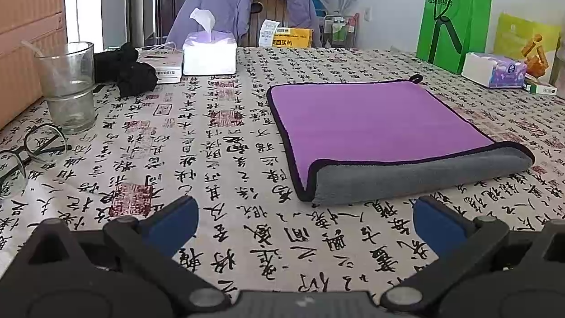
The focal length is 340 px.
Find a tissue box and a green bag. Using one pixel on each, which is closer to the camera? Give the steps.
Tissue box: pixel (206, 56), depth ≈ 60.3 cm
Green bag: pixel (457, 7), depth ≈ 76.1 cm
Depths: 60.3 < 76.1
Answer: tissue box
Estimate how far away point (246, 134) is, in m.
0.415
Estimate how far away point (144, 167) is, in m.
0.322
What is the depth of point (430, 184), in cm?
32.1
